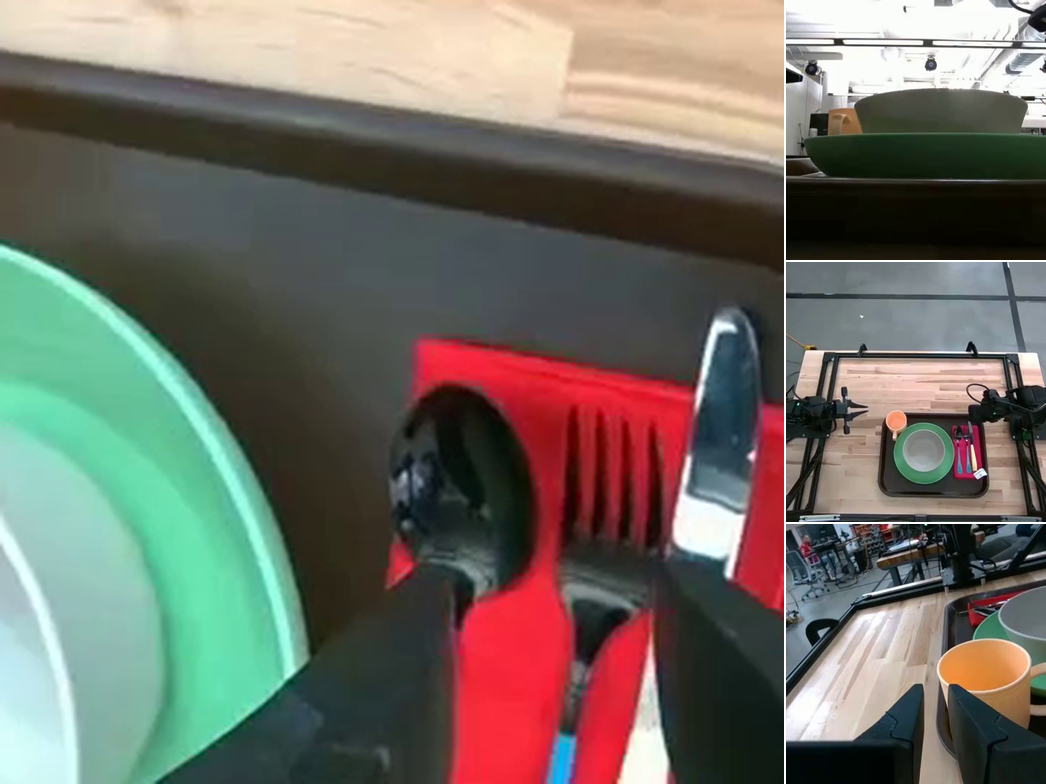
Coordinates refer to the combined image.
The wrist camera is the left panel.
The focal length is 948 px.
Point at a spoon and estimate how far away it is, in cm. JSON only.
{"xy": [457, 477], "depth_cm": 23.4}
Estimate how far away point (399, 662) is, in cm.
7.7
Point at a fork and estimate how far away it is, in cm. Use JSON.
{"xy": [601, 477], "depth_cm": 23.7}
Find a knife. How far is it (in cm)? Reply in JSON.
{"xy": [715, 434], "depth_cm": 22.1}
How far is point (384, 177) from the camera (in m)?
0.25
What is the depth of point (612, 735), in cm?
24.4
